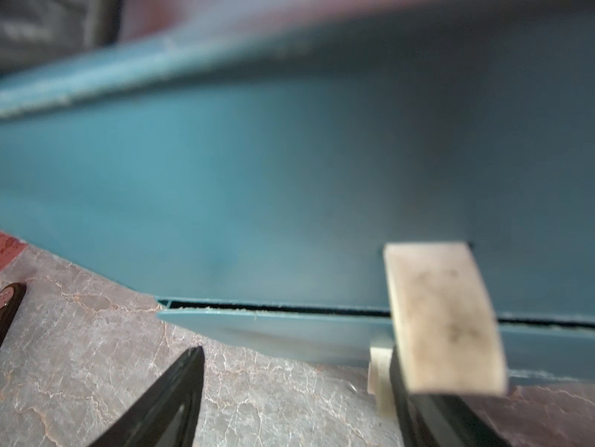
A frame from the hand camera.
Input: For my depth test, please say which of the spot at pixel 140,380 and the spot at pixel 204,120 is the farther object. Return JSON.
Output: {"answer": "spot at pixel 140,380"}
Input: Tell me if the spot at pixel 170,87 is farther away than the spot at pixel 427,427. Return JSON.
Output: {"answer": false}
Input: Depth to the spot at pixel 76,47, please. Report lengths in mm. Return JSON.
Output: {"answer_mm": 43}
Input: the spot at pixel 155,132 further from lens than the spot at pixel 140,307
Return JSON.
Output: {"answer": false}
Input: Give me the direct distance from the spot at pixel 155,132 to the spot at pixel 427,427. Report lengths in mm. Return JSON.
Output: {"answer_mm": 93}
